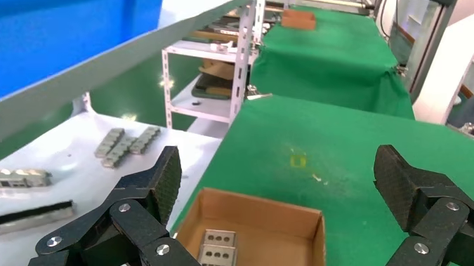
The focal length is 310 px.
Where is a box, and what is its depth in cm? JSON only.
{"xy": [297, 19], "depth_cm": 159.3}
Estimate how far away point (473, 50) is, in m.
1.569
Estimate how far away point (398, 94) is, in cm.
125.7
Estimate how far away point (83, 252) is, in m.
0.094
